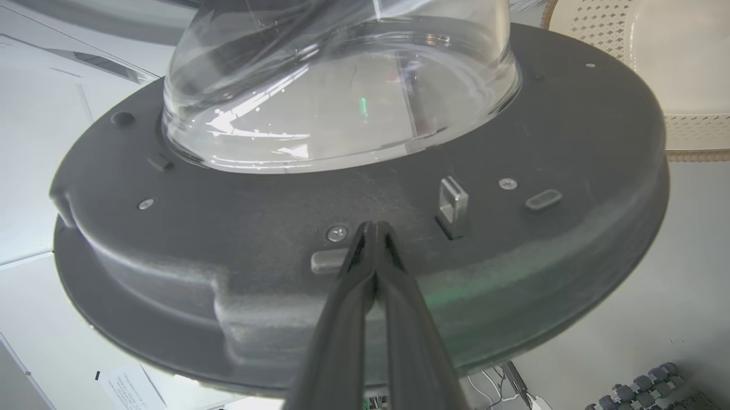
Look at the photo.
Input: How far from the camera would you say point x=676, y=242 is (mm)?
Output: 371
